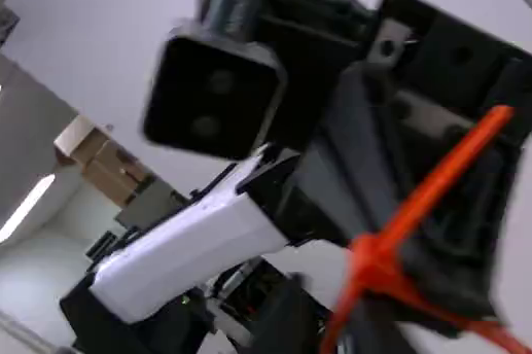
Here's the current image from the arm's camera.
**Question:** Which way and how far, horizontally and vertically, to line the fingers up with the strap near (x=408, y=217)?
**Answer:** 0.7 inches right, then 0.8 inches up

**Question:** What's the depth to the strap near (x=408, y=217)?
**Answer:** 3.5 inches

